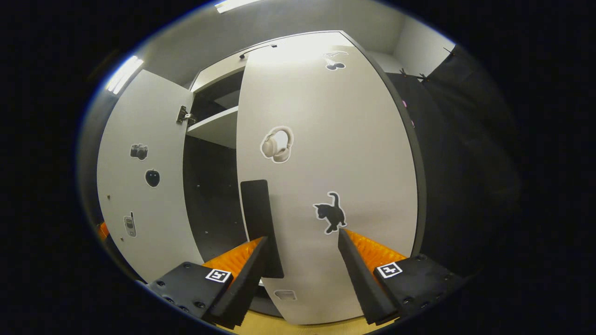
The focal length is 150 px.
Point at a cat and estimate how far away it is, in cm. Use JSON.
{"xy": [330, 211], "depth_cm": 17.8}
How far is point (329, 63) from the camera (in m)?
0.207
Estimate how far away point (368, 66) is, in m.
0.192
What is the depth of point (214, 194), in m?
0.443
